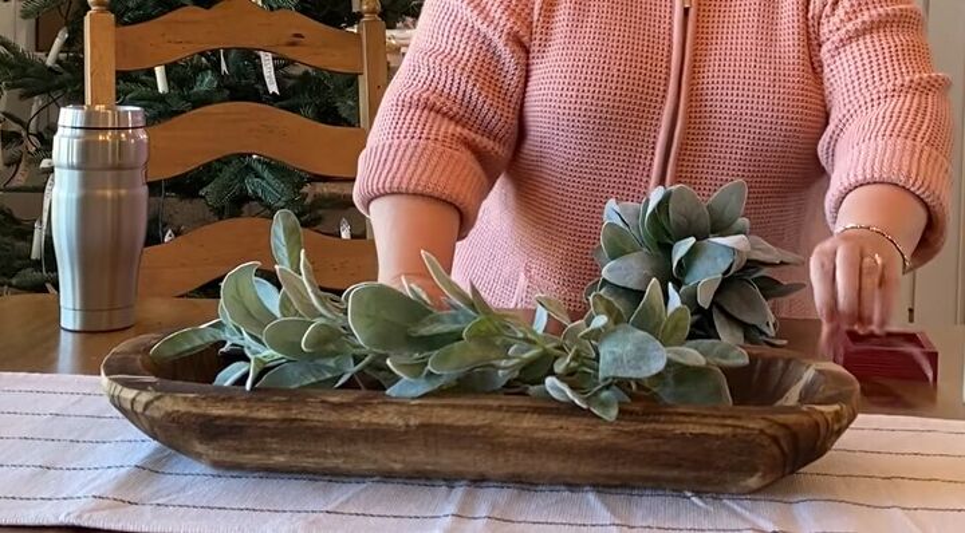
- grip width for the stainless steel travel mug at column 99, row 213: 0.1m
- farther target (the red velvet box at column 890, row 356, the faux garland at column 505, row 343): the red velvet box
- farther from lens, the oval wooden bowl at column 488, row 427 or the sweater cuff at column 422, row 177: the sweater cuff
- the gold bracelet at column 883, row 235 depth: 1.6m
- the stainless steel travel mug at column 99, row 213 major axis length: 0.2m
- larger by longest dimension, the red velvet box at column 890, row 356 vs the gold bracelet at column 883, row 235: the red velvet box
